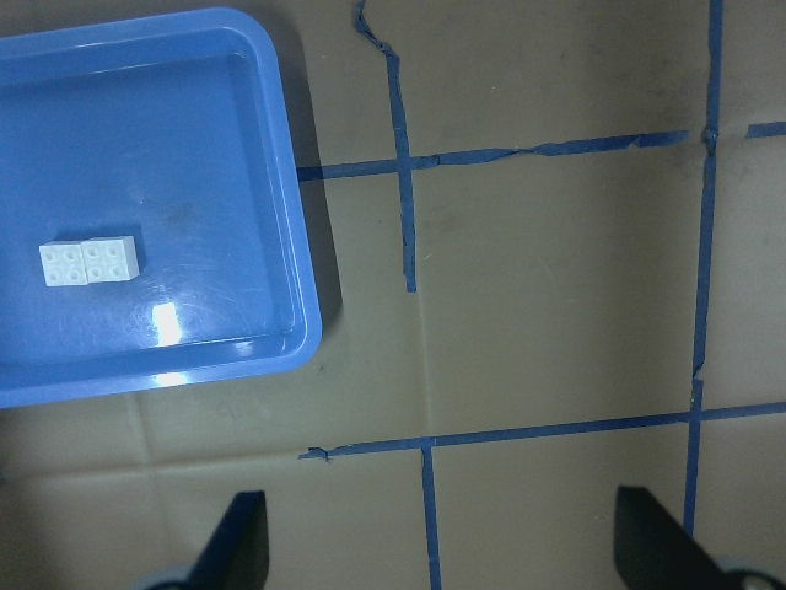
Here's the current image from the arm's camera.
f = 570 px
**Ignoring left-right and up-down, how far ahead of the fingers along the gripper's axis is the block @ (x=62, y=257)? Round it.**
about 28 cm

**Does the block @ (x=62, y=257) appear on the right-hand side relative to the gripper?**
no

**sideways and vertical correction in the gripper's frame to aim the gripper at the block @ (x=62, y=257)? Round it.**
27 cm to the left / 6 cm up

